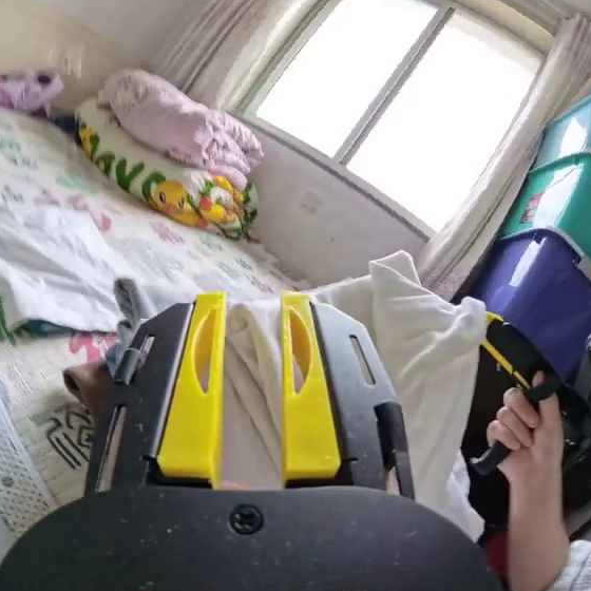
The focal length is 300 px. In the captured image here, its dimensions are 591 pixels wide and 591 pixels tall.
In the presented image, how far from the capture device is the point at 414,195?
1585 mm

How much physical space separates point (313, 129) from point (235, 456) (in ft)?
6.282

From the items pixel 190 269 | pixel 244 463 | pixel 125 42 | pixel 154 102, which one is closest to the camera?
pixel 244 463

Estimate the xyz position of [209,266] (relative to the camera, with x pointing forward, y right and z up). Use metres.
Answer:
(0.905, -0.271, 0.092)

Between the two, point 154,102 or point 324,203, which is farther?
point 324,203

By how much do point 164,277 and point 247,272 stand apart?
0.477 metres

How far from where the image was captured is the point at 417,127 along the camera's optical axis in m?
1.528

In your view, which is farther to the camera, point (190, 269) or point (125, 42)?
point (125, 42)

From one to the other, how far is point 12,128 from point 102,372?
1298 mm

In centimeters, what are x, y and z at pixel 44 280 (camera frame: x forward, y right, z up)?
(33.4, -36.6, 2.0)

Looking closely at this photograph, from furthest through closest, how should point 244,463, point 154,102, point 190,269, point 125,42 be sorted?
1. point 125,42
2. point 154,102
3. point 190,269
4. point 244,463

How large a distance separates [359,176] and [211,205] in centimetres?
87.1

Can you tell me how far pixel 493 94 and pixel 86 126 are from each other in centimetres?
232.1

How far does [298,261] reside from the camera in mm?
1584

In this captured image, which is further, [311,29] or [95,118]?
[311,29]

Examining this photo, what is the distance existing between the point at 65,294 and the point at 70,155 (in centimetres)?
100.2

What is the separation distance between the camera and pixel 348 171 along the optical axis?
1.579m

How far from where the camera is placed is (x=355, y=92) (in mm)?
1603

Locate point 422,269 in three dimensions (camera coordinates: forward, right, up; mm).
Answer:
(1242, 559, 109)

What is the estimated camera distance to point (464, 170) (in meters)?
1.477

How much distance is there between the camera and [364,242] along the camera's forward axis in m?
1.491

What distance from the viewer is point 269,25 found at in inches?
55.12

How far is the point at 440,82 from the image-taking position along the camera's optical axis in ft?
4.734
